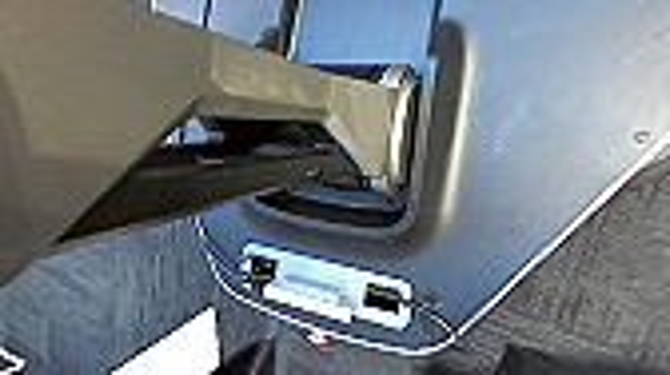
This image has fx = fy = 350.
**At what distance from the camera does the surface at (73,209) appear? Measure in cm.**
~9.8 cm

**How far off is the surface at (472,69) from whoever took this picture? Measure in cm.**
~35.1 cm

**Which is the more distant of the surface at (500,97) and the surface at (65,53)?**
the surface at (500,97)

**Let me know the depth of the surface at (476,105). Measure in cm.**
~35.3 cm

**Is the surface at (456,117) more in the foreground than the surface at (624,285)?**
yep

